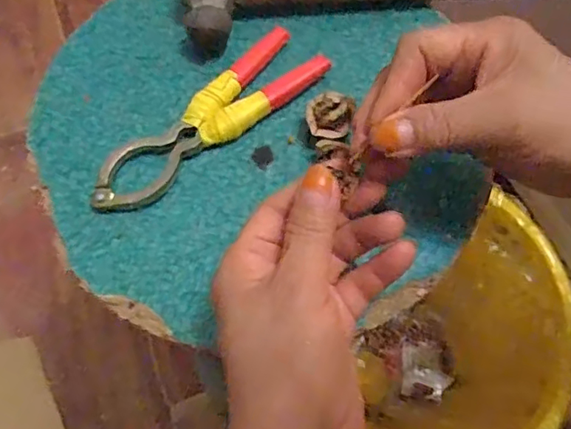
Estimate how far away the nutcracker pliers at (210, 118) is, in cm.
33.7
